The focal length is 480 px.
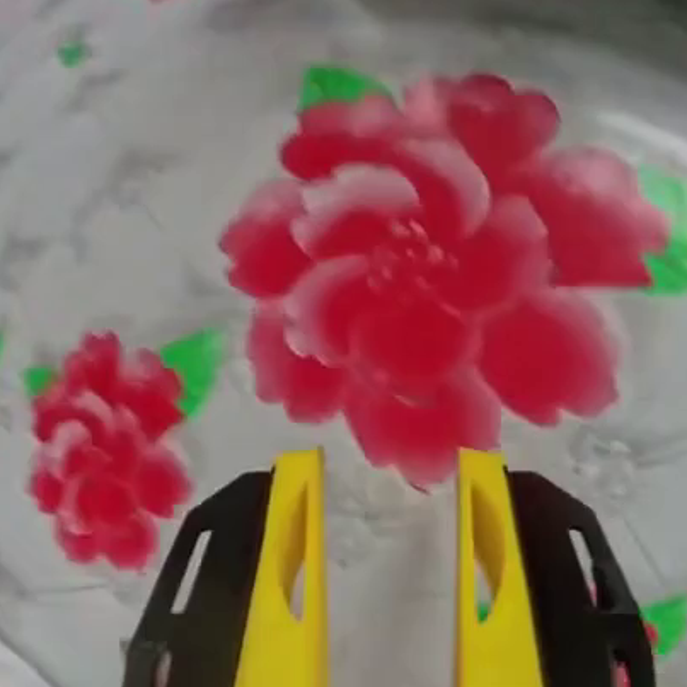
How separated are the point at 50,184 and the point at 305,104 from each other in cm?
21.2

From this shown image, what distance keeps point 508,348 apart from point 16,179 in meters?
0.412

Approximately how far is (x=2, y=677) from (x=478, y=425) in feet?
1.165

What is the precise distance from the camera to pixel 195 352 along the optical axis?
10.05 inches

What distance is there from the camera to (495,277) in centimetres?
21.8

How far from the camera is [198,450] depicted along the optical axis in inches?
9.50

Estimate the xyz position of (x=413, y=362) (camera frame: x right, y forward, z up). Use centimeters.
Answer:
(3.2, 21.9, -0.8)

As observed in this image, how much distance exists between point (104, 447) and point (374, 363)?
0.169m

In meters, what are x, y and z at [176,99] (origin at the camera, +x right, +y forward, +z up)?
(-0.115, 0.314, 0.175)

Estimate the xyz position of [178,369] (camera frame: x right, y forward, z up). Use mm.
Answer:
(-91, 256, -11)

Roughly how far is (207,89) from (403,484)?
0.938ft

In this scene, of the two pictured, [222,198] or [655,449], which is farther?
[222,198]

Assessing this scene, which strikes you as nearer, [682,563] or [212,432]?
[682,563]

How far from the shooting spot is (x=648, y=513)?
6.75 inches

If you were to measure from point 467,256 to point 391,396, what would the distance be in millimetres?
76

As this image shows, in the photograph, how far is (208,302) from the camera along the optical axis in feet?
0.853

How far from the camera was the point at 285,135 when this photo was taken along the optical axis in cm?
27.5

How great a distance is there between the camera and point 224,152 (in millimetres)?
286

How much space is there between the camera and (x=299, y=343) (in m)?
0.238

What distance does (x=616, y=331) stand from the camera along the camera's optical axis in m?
0.195

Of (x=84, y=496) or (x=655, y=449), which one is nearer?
(x=655, y=449)
